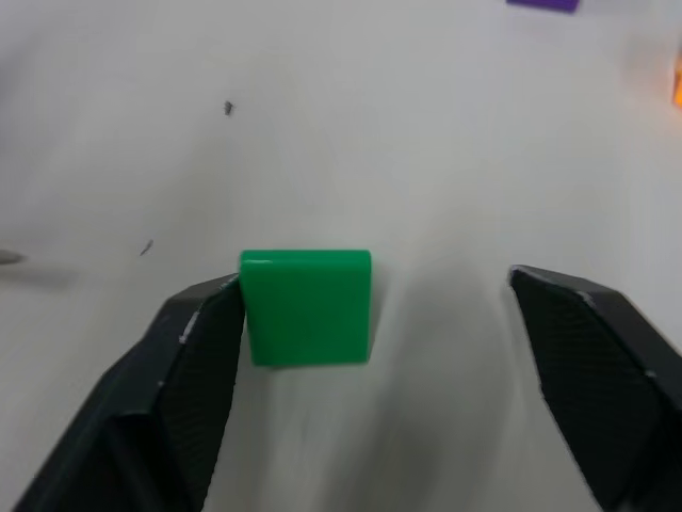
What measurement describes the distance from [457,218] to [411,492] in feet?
0.23

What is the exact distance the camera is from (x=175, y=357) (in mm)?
62

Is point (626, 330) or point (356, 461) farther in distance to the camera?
point (356, 461)

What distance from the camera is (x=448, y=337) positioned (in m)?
0.10

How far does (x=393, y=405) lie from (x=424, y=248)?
4.2 centimetres

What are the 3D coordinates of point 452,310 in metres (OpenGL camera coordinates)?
(0.029, -0.015, -0.106)

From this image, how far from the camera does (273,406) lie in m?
0.10

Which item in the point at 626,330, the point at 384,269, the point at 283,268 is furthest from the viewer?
the point at 384,269

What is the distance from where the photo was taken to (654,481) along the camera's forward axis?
5.9cm

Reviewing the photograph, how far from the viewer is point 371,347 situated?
103 mm

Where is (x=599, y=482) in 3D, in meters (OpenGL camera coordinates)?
(0.044, -0.039, -0.069)

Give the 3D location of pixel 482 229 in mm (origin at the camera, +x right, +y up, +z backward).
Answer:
(40, 6, -116)

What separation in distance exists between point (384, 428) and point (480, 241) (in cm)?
5.5

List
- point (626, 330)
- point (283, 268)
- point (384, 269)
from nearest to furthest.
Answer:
point (626, 330)
point (283, 268)
point (384, 269)

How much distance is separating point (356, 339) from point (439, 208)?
46mm

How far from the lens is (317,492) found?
8.9 centimetres

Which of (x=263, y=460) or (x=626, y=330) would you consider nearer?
(x=626, y=330)

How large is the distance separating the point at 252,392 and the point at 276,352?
1.1 centimetres

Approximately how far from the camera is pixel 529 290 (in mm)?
88

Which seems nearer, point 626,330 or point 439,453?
point 626,330

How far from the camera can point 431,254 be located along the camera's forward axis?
11.2 cm

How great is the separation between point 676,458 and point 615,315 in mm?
21

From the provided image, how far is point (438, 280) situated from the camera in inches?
4.31
